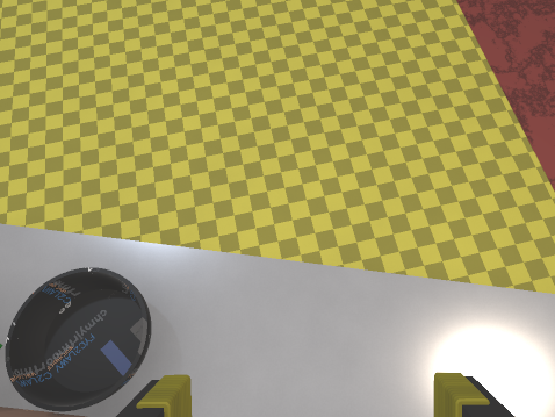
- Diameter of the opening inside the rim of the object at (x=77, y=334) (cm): 6.2 centimetres
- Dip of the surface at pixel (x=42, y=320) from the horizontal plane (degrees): 63 degrees
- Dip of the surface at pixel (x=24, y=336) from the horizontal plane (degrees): 74 degrees
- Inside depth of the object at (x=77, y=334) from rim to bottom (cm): 1.6 centimetres
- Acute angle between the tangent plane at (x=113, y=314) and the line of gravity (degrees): 90 degrees
